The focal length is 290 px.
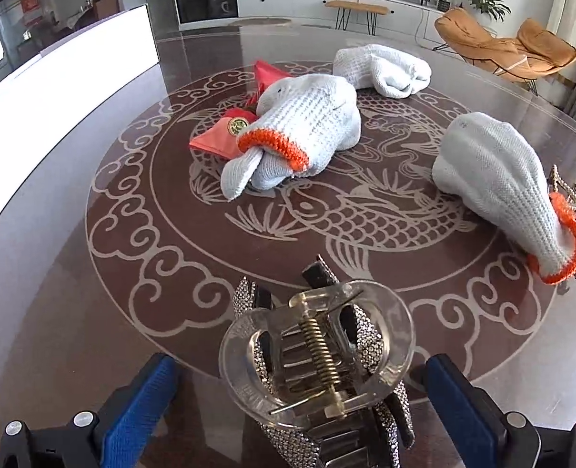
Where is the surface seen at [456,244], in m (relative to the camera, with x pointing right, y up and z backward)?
(0.089, -0.003, -0.138)

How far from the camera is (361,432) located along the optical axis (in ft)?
0.276

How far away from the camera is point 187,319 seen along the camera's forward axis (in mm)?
119

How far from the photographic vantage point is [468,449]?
57 millimetres

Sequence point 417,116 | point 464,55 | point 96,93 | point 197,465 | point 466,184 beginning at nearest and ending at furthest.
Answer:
point 197,465
point 466,184
point 417,116
point 96,93
point 464,55

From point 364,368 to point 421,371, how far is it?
4.2cm

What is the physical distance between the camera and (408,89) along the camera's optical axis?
0.224 metres

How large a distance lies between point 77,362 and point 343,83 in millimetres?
204

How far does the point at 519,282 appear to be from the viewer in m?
0.123

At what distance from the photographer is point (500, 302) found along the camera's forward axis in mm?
116

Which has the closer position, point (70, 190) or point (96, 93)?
point (70, 190)

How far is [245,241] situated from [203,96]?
0.587ft

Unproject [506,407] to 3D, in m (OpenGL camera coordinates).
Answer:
(0.097, -0.073, -0.085)

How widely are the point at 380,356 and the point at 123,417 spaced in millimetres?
80

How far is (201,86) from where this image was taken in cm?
26.5

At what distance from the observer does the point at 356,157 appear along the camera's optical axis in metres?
0.181

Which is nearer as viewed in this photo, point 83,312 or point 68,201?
point 83,312

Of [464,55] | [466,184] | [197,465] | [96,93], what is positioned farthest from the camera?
[464,55]

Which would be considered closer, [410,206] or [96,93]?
[410,206]

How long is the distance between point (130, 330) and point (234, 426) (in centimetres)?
6.5

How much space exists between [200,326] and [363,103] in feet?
0.702

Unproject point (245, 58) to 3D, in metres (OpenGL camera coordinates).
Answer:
(-0.053, 0.218, -0.313)

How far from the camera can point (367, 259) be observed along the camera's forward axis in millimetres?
134
